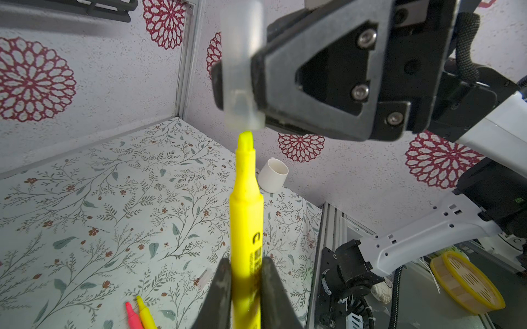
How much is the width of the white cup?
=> 3.5 inches
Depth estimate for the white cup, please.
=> 24.7 inches
